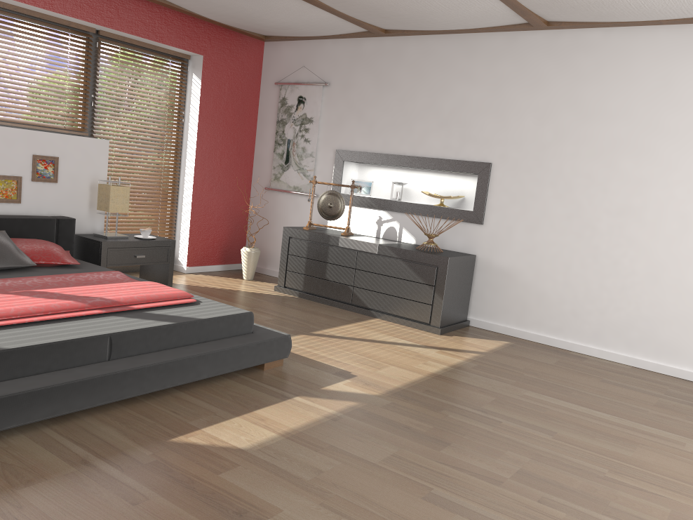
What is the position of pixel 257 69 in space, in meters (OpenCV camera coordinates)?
(-0.93, -1.99, 6.50)

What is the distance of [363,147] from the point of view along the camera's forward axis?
230 inches

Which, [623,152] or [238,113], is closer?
[623,152]

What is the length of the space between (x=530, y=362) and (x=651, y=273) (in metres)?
1.10

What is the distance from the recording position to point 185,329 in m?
3.15

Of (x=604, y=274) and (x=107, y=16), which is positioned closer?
(x=604, y=274)

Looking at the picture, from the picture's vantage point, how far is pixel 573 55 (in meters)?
4.70

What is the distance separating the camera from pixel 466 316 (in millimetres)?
5204

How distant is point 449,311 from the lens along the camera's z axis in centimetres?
493

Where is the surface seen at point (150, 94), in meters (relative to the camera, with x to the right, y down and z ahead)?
(-1.82, -1.54, 5.79)

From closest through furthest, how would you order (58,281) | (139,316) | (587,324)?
(139,316), (58,281), (587,324)

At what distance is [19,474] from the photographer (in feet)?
6.95

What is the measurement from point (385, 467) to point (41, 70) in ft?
13.8

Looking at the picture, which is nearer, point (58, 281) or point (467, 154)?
point (58, 281)

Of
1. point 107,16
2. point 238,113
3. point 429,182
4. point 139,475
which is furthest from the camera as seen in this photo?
point 238,113

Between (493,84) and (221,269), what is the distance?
3.29 meters

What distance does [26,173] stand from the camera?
465 centimetres

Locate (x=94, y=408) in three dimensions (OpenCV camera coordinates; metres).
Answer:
(-1.10, 0.65, 2.72)

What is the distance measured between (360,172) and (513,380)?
2973mm

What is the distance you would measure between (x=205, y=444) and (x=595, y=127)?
366cm

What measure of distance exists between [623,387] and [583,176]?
5.28 ft

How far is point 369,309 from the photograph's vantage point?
5207mm

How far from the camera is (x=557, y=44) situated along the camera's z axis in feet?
15.6
